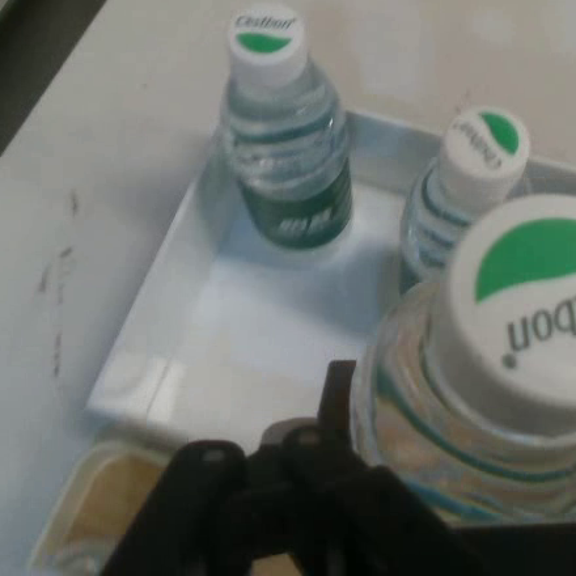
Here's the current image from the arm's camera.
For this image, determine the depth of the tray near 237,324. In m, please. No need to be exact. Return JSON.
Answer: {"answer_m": 0.46}
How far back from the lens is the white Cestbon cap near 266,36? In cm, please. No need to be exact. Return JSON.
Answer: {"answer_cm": 31}
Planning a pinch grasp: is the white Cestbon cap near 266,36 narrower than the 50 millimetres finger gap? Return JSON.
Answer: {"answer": true}
